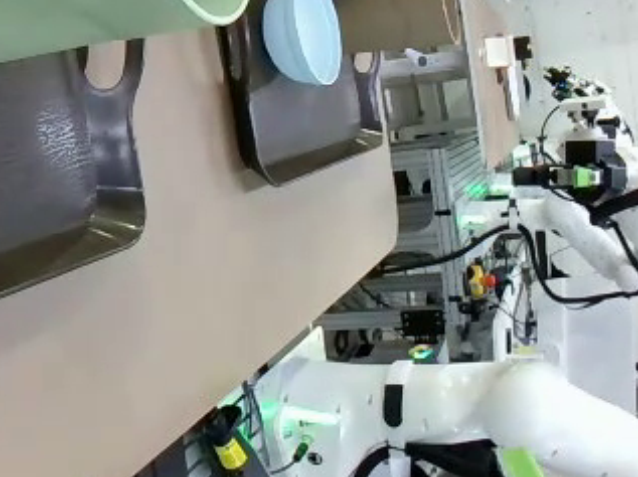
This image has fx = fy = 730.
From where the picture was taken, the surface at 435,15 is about 810 mm away.
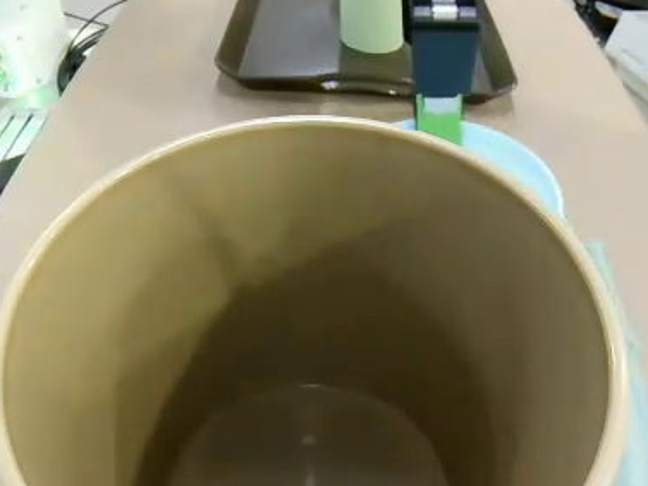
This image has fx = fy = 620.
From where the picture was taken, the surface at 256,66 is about 601 mm away.
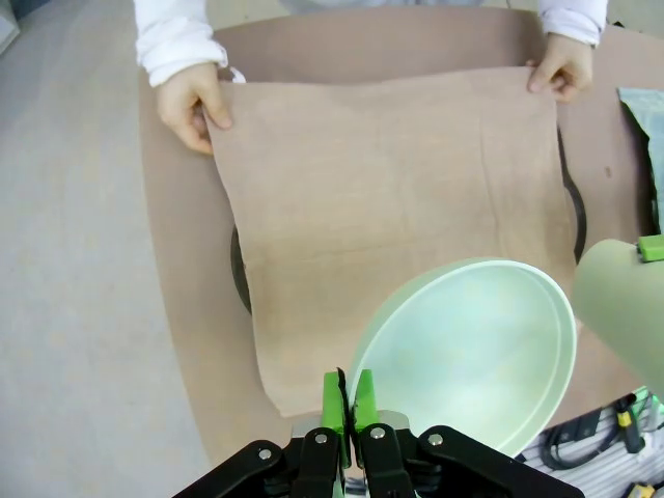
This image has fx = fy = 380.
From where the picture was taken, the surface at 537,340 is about 163 mm away.
